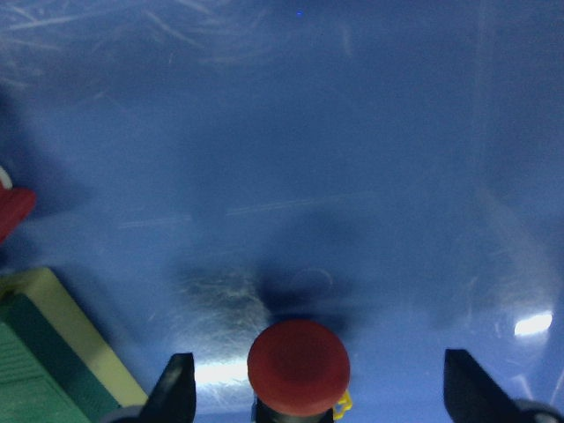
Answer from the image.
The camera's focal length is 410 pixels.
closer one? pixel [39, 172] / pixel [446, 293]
pixel [39, 172]

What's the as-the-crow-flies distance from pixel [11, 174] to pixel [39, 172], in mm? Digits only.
9

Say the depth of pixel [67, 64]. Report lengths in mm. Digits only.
115

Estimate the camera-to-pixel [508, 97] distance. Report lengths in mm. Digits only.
121

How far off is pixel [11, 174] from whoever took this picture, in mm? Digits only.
132

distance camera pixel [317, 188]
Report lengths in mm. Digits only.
137

